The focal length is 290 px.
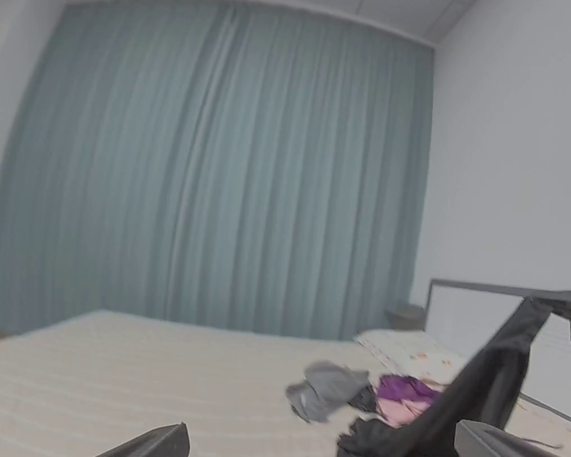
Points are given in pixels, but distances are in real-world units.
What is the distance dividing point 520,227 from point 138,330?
184.1 cm

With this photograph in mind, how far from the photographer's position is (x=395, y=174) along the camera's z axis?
208.6cm

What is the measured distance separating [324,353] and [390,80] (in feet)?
6.922

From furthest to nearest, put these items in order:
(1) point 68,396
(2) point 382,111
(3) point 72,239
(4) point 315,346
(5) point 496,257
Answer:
(2) point 382,111 → (3) point 72,239 → (4) point 315,346 → (5) point 496,257 → (1) point 68,396

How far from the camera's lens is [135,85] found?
6.633 feet

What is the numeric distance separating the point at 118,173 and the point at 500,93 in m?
2.430

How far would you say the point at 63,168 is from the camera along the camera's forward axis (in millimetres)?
1913

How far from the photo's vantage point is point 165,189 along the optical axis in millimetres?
1937

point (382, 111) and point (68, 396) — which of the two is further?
point (382, 111)

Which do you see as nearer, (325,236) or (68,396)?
(68,396)

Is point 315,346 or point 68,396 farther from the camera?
point 315,346

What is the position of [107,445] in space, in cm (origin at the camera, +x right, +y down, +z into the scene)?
(-36.4, 39.4, 42.2)

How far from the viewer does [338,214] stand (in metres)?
2.011

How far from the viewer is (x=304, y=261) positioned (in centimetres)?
195.4

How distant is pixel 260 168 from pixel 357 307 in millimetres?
1172

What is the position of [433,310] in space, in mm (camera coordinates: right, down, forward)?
(901, 479, 1576)

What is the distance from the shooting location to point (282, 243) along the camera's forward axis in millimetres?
1957

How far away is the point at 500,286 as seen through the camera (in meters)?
1.109

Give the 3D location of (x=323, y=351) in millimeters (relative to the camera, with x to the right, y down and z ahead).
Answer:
(183, 608, 1357)

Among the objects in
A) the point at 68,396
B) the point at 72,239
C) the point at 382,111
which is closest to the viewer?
the point at 68,396

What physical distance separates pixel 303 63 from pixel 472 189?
152.3 cm

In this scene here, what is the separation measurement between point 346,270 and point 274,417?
142.0 cm

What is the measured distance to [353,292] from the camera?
1.965m
